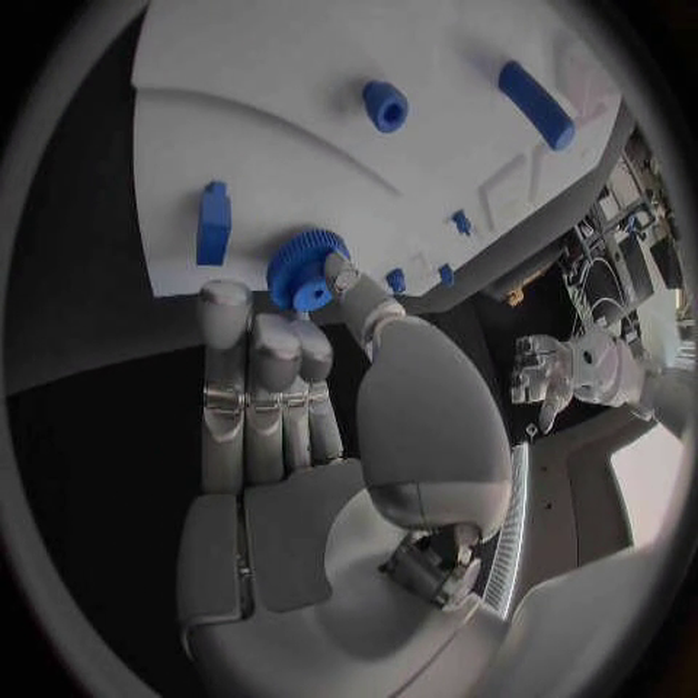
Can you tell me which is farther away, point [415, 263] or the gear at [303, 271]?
Farther: point [415, 263]
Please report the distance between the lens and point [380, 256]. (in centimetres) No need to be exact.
Somewhere near 18 centimetres.
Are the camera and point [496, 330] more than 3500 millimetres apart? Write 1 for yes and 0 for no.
0
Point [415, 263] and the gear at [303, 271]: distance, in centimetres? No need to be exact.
About 16 centimetres apart.
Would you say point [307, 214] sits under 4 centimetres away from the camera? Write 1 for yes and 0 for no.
0
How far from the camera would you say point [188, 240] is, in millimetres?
Estimated at 80 millimetres.
